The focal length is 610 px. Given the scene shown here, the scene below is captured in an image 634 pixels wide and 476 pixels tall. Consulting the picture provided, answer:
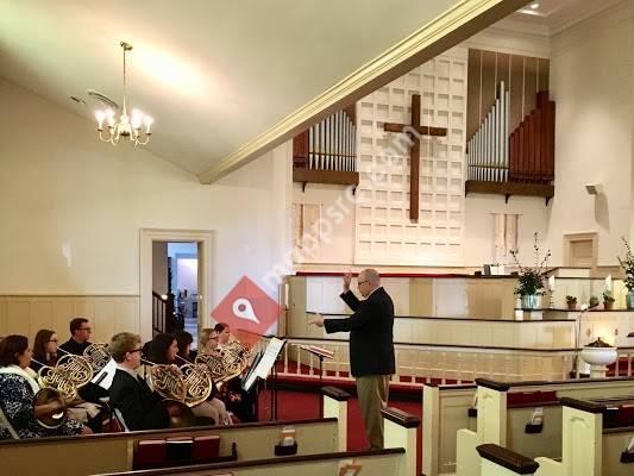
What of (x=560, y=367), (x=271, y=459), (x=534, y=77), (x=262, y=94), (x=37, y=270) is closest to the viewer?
(x=271, y=459)

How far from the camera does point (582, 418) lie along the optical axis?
2998 millimetres

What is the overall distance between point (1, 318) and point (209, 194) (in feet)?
9.91

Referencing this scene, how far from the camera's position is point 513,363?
6.52 m

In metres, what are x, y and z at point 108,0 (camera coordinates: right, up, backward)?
(-1.46, 1.67, -4.31)

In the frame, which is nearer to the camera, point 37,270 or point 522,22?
point 37,270

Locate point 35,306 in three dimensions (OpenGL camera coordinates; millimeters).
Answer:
(-3547, -861, -7714)

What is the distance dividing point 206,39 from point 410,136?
6875 millimetres

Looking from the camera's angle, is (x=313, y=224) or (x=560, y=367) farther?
(x=313, y=224)

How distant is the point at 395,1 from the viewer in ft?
9.81

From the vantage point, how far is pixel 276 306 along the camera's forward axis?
27.9 feet

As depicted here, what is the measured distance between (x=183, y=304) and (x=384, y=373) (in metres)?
8.91

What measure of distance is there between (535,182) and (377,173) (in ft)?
10.8

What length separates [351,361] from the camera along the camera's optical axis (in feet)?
13.8

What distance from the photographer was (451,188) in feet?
35.9

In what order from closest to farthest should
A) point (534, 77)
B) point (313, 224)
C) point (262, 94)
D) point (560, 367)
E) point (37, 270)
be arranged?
1. point (262, 94)
2. point (560, 367)
3. point (37, 270)
4. point (313, 224)
5. point (534, 77)

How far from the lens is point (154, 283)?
35.4 ft

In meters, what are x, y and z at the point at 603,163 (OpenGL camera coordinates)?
(4.96, 1.29, -10.58)

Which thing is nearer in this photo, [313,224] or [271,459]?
[271,459]

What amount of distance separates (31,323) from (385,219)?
570 cm

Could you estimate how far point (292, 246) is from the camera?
921 cm

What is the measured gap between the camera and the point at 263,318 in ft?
27.9

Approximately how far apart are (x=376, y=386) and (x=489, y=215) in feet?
25.8
